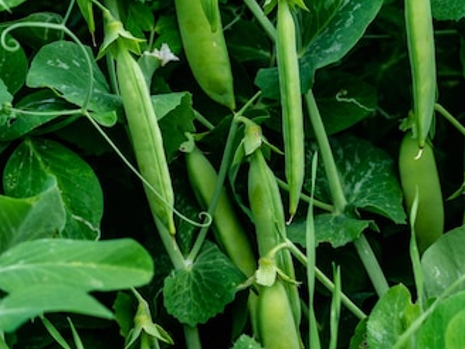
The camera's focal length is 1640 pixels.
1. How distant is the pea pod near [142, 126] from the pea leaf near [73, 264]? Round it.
The actual distance between the pea leaf near [73, 264] and the pea pod near [142, 126] is close to 9 cm.
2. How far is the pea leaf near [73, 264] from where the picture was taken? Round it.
The pea leaf near [73, 264] appears at a camera distance of 45 cm.
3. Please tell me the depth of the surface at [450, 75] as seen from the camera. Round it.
Relative to the camera, the surface at [450, 75] sits at a depth of 65 cm.
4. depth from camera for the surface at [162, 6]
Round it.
The range from the camera to the surface at [162, 6] is 60 cm.
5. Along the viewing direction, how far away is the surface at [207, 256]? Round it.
Seen from the camera, the surface at [207, 256] lies at a depth of 56 cm.
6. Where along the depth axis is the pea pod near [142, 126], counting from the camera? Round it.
The distance between the camera and the pea pod near [142, 126] comes out to 53 cm.
